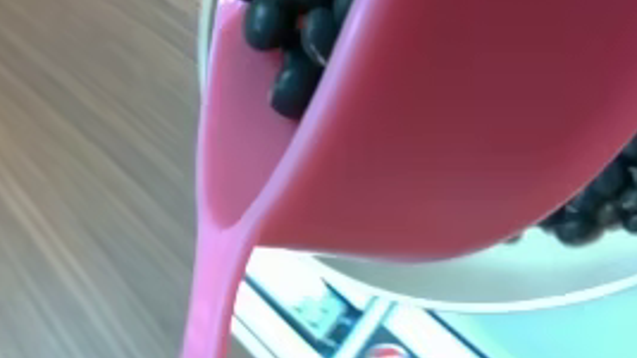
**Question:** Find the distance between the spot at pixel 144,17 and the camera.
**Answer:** About 40.1 centimetres

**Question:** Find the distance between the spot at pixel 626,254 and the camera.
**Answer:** About 22.5 centimetres

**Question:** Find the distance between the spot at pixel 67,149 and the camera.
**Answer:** About 41.0 centimetres

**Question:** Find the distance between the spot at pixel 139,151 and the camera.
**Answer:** About 38.4 centimetres

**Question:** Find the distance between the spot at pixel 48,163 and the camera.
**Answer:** About 41.5 centimetres

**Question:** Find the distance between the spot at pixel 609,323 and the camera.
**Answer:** About 24.3 centimetres

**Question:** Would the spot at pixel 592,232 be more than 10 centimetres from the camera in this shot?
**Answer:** Yes

